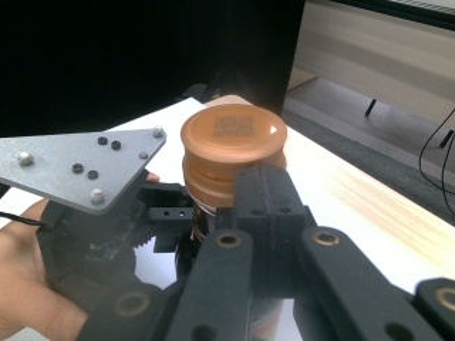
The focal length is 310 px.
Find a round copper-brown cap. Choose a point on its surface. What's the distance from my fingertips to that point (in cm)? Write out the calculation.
Where the fingertips would meet: pixel (254, 188), depth ≈ 11.2 cm
Round copper-brown cap: pixel (248, 138), depth ≈ 12.5 cm
Ahead = object depth - fingertip depth = 12.5 - 11.2 = 1.3 cm
Right of the fingertips ≈ -0.1 cm
Down from the fingertips ≈ -1.9 cm
Distance = √(ahead² + right² + down²) = √(1.3² + (-0.1)² + (-1.9)²) = 2.3 cm
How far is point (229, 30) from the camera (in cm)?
110.2
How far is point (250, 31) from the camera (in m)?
1.178
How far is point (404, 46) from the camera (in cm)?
126.3
